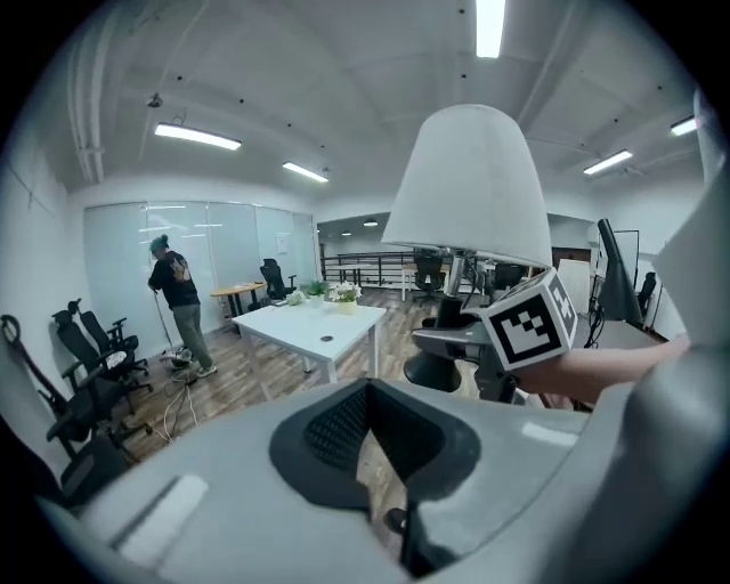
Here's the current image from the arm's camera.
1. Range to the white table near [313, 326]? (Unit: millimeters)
I'd estimate 897 mm.
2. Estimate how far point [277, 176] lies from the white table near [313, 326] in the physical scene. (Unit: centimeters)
Somewhere around 456.8 cm.
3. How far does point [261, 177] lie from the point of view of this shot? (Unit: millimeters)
It's 3177 mm away.
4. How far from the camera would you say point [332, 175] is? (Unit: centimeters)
Depth: 429.5 cm.
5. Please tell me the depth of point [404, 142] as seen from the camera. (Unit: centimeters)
Roughly 303.2 cm.
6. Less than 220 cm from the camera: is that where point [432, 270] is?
No.
